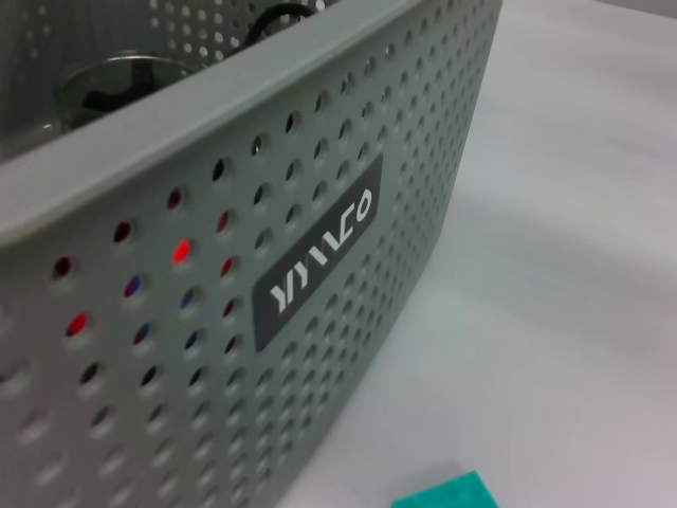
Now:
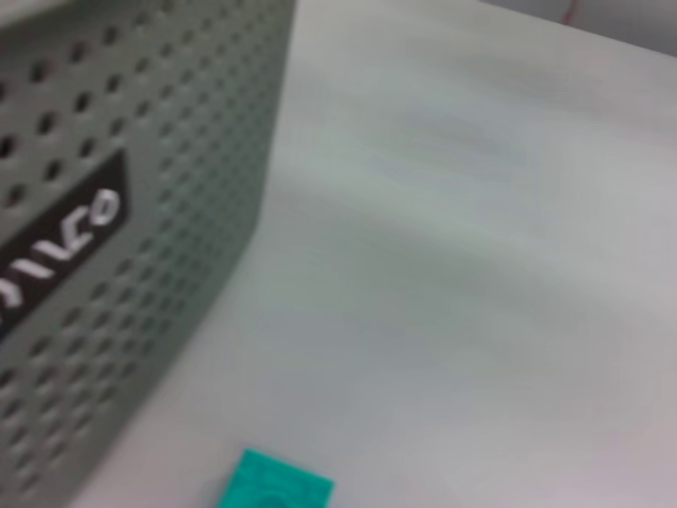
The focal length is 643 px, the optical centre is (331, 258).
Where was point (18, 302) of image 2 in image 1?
[305, 284]
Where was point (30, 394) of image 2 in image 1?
[299, 366]
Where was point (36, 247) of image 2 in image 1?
[324, 237]
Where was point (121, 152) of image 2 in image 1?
[381, 157]
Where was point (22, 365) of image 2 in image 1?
[300, 340]
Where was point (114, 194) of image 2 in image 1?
[370, 194]
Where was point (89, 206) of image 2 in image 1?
[356, 204]
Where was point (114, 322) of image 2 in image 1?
[354, 309]
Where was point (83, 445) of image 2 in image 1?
[320, 421]
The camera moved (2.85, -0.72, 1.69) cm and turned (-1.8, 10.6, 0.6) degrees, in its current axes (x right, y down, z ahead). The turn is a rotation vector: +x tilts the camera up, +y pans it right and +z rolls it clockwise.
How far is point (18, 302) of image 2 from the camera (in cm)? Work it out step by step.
Same point in image 1: (305, 284)
Lens distortion: small
Corrected for the turn = (305, 284) rotated by (1.8, -10.6, -0.6) degrees = (184, 265)
Shift in x = 184 - 18 = 166 px
Pixels from centre = 184 - 331 = -147 px
Depth = (focal length × move right - pixels from centre × move ahead) / shift = (643 × 2.85 - (-147) × 1.69) / 166 = (1832.55 - (-248.43)) / 166 = 2080.98 / 166 = 12.5 cm
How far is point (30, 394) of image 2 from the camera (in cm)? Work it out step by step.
Same point in image 1: (299, 366)
Lens distortion: small
Corrected for the turn = (299, 366) rotated by (1.8, -10.6, -0.6) degrees = (179, 349)
Shift in x = 179 - 30 = 149 px
Pixels from centre = 179 - 331 = -152 px
Depth = (focal length × move right - pixels from centre × move ahead) / shift = (643 × 2.85 - (-152) × 1.69) / 149 = (1832.55 - (-256.88)) / 149 = 2089.43 / 149 = 14.0 cm
